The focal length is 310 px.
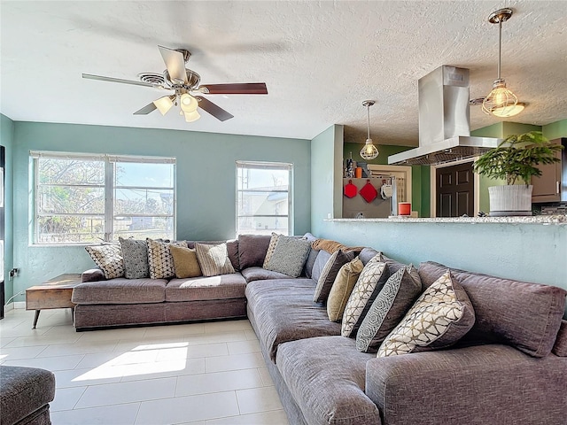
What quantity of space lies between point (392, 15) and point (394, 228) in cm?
165

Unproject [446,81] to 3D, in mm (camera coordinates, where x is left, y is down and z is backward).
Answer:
(-1356, -1090, -2574)

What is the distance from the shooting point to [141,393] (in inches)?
82.7

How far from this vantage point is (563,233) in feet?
4.70

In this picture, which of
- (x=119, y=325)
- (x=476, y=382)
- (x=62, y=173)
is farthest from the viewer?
(x=62, y=173)

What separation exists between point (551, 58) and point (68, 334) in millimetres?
5028

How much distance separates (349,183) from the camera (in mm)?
4297

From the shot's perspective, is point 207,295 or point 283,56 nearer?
point 283,56

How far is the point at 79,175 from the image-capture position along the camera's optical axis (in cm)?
434

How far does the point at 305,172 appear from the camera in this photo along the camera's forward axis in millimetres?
5129

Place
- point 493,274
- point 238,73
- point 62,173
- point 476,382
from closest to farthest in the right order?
point 476,382, point 493,274, point 238,73, point 62,173

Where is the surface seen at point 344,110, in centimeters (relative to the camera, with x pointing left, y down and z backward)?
(-72, -122, -367)

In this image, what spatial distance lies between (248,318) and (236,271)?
828mm

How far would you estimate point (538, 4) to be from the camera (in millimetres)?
1790

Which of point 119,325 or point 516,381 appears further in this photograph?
point 119,325

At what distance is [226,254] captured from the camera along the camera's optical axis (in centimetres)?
415

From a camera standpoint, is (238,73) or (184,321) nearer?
(238,73)

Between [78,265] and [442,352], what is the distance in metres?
4.55

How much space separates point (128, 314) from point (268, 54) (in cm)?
297

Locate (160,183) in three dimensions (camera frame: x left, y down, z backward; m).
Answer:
(1.84, -0.43, -4.62)

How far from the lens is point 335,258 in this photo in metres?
2.49

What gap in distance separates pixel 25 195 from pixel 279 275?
3.56 meters

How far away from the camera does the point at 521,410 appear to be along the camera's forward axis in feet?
4.13
